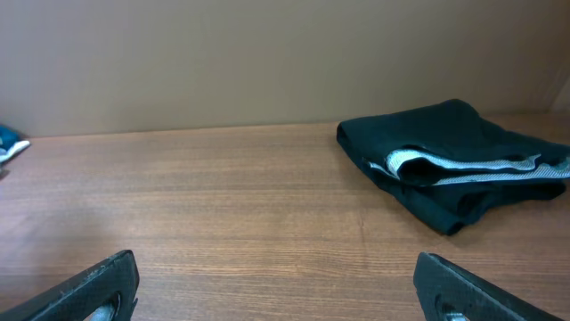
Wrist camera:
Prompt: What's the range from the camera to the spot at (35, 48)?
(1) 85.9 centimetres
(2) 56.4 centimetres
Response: (2)

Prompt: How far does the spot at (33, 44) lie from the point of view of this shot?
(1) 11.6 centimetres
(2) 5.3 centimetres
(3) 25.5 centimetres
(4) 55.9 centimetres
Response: (4)

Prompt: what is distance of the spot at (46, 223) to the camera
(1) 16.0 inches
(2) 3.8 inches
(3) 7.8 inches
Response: (1)

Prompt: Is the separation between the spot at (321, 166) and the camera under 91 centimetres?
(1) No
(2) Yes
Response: (2)

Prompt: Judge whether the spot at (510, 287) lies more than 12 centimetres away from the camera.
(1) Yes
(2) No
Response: (1)

